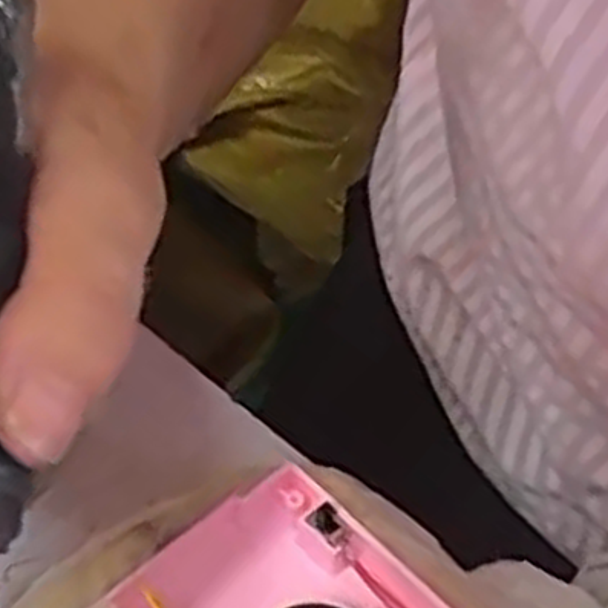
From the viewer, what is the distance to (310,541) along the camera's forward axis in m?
0.265

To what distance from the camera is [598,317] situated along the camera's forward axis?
0.274 meters

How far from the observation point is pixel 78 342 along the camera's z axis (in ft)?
0.599

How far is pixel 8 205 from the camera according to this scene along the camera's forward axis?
19.5cm

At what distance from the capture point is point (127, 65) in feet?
0.856

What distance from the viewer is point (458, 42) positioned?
0.299 metres

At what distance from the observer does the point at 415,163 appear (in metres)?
0.372

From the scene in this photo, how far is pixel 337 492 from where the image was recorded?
0.904ft

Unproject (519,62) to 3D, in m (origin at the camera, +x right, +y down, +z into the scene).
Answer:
(0.049, -0.055, 0.277)

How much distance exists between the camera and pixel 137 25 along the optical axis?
273 millimetres

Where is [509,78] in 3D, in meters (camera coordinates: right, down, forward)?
(0.048, -0.053, 0.283)

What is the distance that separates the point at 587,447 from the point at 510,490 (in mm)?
69

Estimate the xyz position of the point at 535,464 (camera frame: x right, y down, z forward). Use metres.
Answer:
(0.072, 0.051, 0.366)
